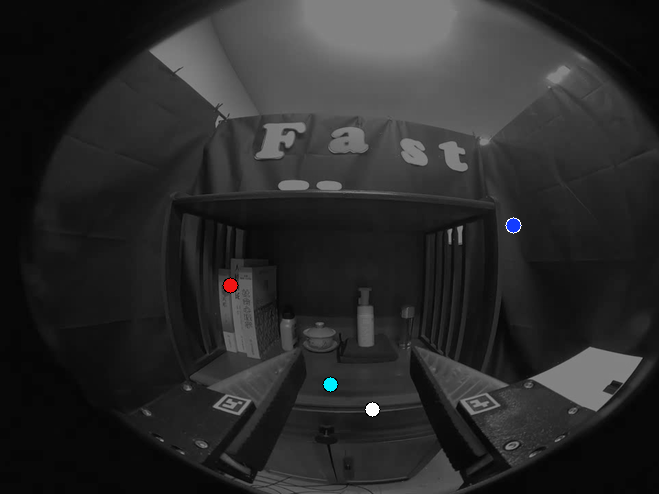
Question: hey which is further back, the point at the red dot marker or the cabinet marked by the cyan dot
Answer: point at the red dot marker

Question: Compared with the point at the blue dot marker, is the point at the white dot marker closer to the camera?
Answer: yes

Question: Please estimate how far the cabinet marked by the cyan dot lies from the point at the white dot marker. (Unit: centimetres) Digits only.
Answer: 11.2

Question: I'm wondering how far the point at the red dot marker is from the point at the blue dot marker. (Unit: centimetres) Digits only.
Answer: 124.0

